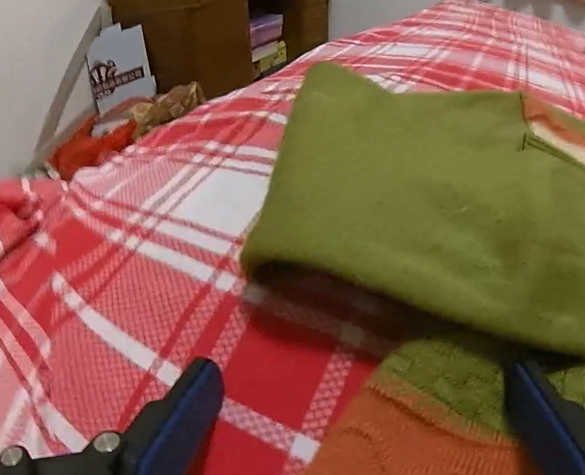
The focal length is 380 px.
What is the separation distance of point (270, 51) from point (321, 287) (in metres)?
1.893

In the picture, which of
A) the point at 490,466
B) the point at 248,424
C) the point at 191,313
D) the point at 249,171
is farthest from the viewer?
the point at 249,171

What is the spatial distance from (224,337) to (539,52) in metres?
0.609

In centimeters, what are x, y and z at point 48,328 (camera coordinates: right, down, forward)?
(-10.7, 3.6, 13.6)

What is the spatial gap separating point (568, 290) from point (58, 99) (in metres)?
1.756

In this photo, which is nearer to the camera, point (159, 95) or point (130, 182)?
point (130, 182)

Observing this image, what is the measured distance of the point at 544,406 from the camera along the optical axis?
7.0 centimetres

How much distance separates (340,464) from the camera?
85 mm

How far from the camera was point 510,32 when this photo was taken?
0.567m

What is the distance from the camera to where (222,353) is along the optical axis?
12.1cm

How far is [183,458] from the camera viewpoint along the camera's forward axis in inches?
3.24

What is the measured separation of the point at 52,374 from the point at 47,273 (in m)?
0.065

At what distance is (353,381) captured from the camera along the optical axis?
0.109m

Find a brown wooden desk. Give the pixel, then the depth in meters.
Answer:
[223,7], 1.300 meters

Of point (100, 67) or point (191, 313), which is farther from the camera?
point (100, 67)

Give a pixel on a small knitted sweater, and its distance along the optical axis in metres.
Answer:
[466,219], 0.120 metres

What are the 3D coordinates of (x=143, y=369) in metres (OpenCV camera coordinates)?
(-0.053, 0.044, 0.119)

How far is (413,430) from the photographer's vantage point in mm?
88

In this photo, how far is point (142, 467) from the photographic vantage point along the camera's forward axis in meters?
0.066
